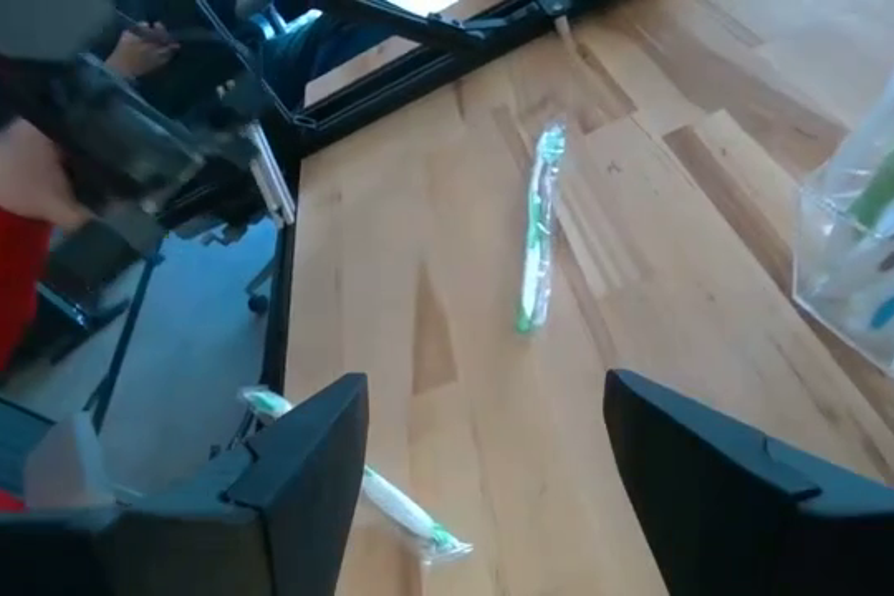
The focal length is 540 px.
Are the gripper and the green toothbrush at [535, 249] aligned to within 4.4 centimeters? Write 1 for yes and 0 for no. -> 0
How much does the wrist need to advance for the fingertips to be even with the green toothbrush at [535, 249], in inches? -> 9.8 inches
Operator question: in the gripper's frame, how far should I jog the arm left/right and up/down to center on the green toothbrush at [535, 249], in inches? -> 2.0 inches right; 1.6 inches down
